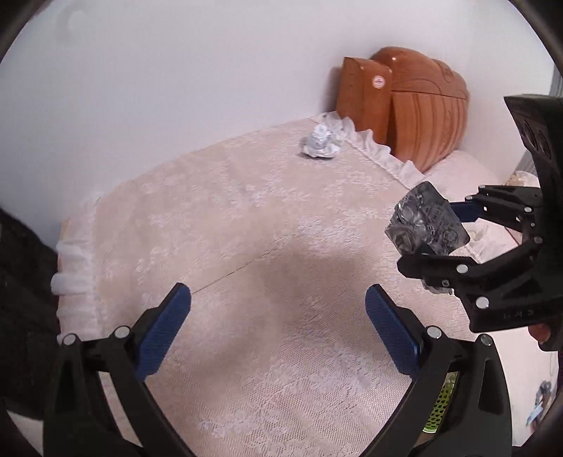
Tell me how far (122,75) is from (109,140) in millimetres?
128

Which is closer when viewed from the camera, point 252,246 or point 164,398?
point 164,398

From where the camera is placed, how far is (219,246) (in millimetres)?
284

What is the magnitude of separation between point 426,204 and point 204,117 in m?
0.418

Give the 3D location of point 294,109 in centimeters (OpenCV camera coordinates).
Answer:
(4.4, -30.3, 48.7)

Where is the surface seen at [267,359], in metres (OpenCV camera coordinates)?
(-0.010, 0.138, 0.200)

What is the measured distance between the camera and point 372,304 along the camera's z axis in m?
0.102

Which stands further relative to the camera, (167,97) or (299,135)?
(299,135)

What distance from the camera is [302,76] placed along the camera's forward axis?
42.4 centimetres

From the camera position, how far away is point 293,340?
0.213 metres

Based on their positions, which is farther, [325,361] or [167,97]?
[167,97]

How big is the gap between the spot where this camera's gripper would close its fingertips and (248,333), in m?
0.122

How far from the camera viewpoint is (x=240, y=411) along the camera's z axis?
161mm

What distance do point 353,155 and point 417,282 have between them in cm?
29.2

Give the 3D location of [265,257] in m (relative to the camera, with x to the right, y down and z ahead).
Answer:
(-0.015, 0.036, 0.277)

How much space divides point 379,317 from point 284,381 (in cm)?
15.2

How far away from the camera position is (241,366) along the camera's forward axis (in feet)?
0.636

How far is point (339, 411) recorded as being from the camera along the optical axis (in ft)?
0.524

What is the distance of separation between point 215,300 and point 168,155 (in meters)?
0.320

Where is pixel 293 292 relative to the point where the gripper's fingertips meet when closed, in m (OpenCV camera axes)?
(0.019, 0.039, 0.118)

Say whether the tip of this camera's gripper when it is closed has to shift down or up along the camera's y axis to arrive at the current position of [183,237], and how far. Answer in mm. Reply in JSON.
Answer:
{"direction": "up", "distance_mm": 23}

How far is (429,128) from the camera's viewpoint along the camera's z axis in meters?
0.637

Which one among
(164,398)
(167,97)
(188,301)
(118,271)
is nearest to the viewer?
(188,301)

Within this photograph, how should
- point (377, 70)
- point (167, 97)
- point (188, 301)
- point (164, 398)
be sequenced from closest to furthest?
point (188, 301) → point (164, 398) → point (167, 97) → point (377, 70)

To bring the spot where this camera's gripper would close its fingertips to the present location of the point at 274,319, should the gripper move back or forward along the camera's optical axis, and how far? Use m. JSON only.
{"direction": "forward", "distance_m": 0.098}

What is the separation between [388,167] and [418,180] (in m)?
0.071

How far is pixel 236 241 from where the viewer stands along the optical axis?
0.954 ft
